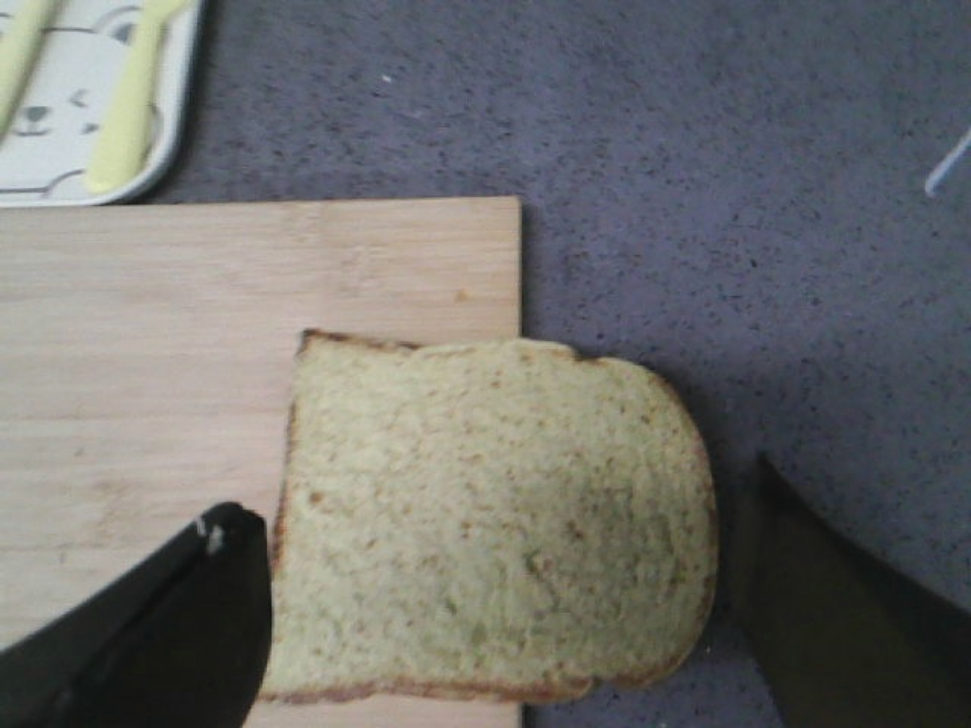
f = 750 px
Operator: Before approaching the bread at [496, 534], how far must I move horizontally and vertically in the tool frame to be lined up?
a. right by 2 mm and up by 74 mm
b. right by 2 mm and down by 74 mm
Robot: b. right by 2 mm and down by 74 mm
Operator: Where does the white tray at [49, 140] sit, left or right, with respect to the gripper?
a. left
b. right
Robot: a. left
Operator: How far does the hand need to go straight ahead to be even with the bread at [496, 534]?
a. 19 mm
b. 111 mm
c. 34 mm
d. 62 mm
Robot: b. 111 mm
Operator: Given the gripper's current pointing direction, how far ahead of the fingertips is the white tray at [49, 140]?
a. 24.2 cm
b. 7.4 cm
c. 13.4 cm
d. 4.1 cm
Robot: a. 24.2 cm
